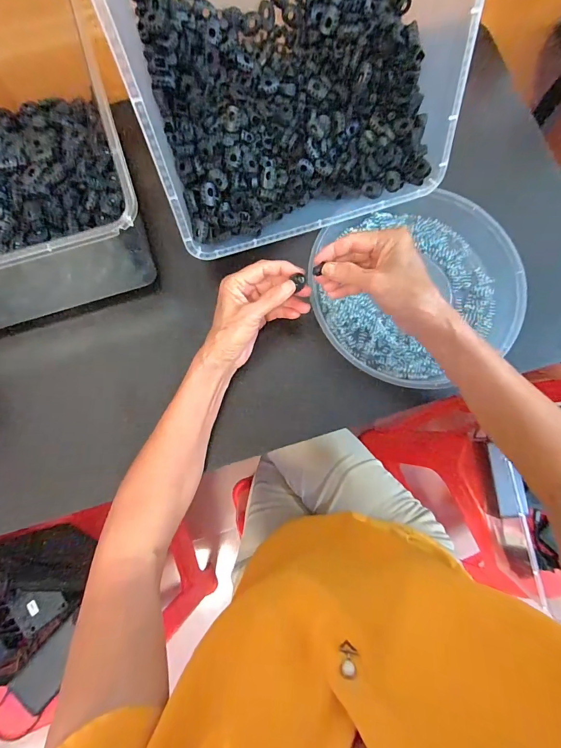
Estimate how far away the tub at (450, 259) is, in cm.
40.8
